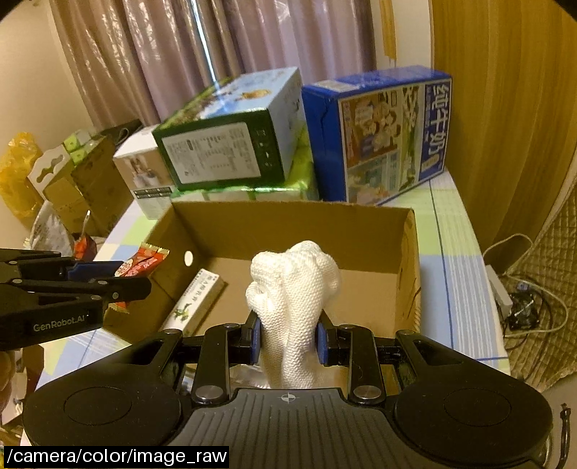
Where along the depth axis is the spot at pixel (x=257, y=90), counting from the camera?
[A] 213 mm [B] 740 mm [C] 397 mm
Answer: C
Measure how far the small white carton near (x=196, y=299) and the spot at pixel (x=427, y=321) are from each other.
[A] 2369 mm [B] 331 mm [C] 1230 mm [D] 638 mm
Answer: B
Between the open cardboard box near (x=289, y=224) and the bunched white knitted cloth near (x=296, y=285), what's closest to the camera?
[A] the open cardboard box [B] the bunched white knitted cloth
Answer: B
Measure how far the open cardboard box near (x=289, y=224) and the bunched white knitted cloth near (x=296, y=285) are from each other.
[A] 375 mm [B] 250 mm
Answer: B
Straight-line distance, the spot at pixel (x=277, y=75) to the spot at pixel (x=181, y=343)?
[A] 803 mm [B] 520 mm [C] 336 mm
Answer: B
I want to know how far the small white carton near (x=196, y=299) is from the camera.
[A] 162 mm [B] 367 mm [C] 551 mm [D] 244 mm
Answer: B
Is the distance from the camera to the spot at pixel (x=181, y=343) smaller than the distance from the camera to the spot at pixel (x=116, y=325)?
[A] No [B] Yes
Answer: B
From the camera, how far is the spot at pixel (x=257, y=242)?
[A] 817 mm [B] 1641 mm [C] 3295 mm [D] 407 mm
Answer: D
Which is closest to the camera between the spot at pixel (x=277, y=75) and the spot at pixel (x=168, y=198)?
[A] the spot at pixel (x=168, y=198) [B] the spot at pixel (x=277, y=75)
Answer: B
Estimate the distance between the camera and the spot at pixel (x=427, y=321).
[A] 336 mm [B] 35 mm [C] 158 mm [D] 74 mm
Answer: A
